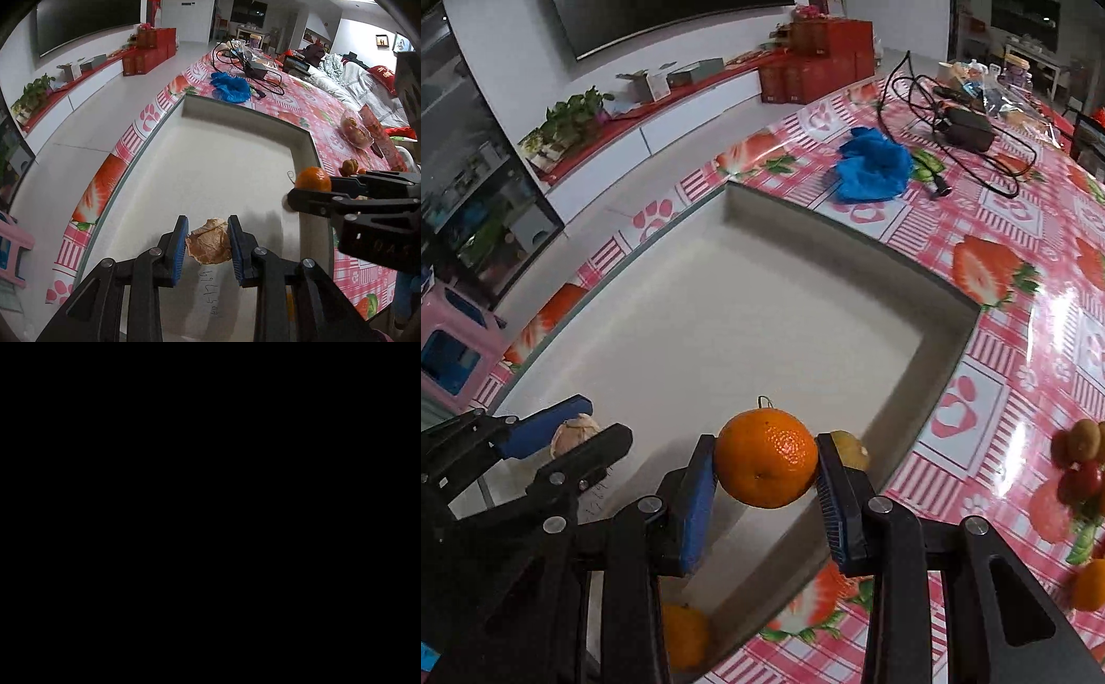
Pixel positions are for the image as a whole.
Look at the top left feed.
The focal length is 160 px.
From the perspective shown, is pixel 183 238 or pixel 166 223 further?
pixel 166 223

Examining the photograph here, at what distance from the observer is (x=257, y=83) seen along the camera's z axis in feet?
1.339

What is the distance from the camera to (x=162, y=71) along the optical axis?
1.758m

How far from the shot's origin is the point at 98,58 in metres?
1.137

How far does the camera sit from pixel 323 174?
0.112 m

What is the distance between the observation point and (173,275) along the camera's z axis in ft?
0.208

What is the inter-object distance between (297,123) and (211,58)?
372mm

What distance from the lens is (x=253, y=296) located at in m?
0.110

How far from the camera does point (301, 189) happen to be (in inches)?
4.34

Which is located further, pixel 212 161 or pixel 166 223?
pixel 212 161

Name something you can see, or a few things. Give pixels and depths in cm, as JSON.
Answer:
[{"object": "mandarin", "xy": [313, 178], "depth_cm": 11.1}, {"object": "shallow white tray", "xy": [211, 157], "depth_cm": 20.3}, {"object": "wrinkled beige-brown fruit", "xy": [210, 243], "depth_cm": 9.5}]

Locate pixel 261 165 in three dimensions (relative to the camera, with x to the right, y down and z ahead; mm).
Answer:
(66, -8, 207)

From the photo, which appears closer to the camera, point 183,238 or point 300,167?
point 183,238

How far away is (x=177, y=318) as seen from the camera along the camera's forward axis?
91 millimetres

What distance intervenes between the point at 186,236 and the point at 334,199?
9.9cm

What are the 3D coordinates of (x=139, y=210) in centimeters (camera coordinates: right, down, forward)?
(-7.1, 3.8, 14.8)

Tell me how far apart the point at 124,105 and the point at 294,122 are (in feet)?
4.511

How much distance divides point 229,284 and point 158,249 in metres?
0.082
